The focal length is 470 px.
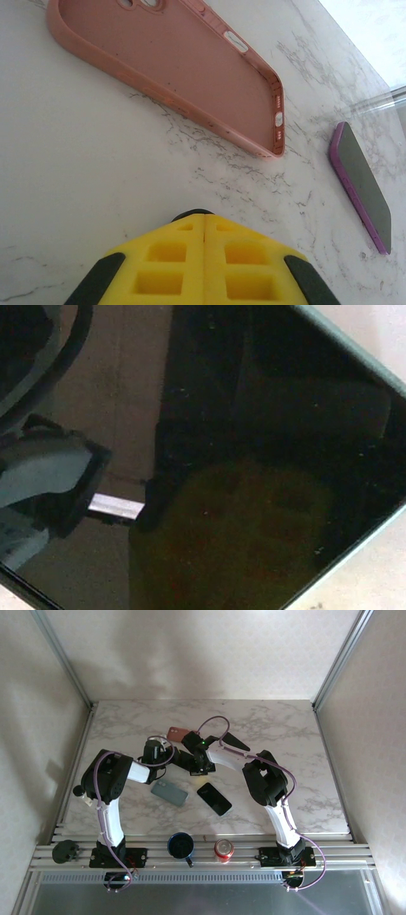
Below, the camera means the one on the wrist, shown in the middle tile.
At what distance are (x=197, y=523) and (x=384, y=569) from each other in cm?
3.8

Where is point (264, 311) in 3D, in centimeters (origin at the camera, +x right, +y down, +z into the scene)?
(1.0, -2.4, 7.9)

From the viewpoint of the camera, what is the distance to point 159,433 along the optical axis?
0.278ft

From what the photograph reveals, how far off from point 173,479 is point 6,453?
0.108 ft

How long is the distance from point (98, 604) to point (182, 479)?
0.03m

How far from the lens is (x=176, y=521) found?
89 millimetres

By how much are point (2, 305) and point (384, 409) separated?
0.223ft

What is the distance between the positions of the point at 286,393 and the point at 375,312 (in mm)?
20

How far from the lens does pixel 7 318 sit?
8.1 cm

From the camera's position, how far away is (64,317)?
0.08 m

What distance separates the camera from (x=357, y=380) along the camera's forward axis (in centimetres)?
8.0

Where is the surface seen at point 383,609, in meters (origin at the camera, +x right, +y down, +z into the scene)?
(0.036, 0.031, 0.093)

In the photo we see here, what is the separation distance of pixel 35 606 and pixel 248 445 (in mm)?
56

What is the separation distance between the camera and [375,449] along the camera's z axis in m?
0.08

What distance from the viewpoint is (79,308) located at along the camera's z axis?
8.0cm

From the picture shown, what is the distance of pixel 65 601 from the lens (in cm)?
9.5

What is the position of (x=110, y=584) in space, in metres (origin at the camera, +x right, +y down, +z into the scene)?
(-0.019, 0.026, 0.094)

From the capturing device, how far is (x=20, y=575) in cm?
9.4
